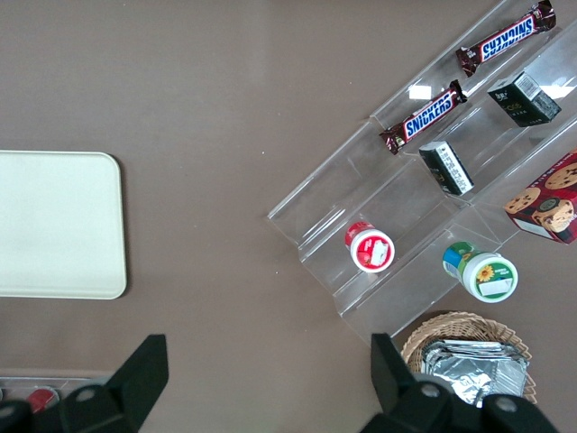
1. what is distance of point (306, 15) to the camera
55.2 cm
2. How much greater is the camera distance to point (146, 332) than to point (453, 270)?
23.3 cm
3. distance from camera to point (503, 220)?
50.5 cm
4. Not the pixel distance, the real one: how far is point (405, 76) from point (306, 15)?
17.9 cm
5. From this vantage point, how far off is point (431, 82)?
56.1 cm
